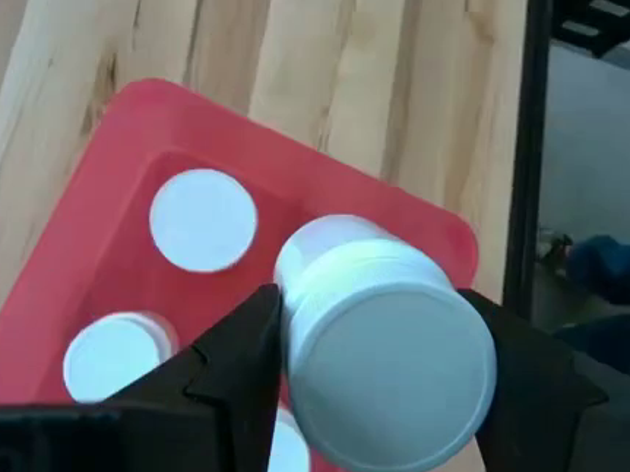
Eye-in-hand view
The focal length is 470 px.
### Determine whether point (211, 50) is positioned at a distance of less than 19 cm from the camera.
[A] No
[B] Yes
A

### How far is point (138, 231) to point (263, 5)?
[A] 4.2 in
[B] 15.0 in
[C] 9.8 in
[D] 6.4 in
D

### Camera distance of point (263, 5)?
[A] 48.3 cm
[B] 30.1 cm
B

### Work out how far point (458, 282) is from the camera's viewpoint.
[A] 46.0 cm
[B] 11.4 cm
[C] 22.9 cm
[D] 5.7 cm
C

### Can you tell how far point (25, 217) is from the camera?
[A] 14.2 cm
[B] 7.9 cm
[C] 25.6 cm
C

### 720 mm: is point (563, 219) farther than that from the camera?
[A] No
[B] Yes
B

